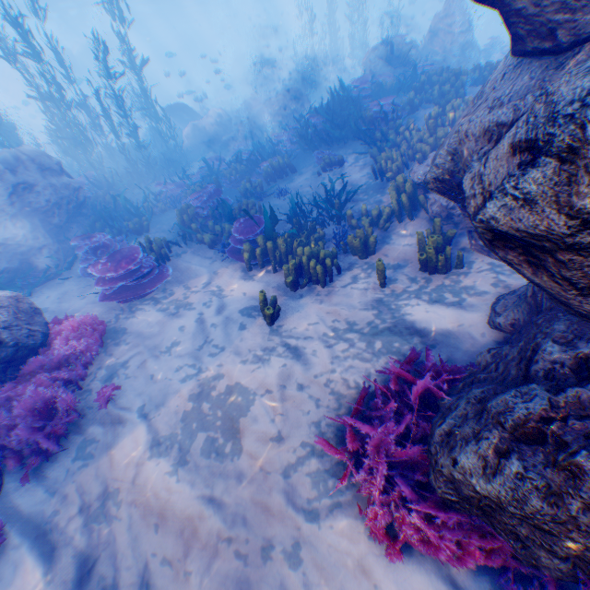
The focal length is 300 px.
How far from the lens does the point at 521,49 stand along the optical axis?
3.38 meters

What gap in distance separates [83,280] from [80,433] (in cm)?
495

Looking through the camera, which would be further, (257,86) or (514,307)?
(257,86)

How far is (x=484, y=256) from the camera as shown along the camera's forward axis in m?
5.30

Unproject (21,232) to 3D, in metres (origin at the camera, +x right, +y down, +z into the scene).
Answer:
(-6.99, -1.59, 7.55)

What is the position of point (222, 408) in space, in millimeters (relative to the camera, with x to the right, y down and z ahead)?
(-1030, 1621, 4199)

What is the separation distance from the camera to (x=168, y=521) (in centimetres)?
342

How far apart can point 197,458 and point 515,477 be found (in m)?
3.39

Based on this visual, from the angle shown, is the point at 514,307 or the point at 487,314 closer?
the point at 514,307

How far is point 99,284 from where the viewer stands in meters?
6.38

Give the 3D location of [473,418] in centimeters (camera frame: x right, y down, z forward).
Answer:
(161, 112, 266)

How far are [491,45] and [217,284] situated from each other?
24.6 meters

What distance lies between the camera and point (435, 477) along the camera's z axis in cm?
273

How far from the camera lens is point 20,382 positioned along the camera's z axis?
489cm

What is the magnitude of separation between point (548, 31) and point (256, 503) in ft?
19.6

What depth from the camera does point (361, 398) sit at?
3703 millimetres

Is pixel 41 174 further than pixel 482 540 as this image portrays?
Yes

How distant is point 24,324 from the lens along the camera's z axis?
5.07m

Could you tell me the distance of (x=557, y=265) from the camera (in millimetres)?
2369

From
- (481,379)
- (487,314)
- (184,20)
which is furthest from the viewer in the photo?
(184,20)

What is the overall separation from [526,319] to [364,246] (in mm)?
3351

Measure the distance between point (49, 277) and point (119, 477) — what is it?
641 cm

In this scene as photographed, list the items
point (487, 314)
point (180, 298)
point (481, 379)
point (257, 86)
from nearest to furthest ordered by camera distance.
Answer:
point (481, 379) → point (487, 314) → point (180, 298) → point (257, 86)
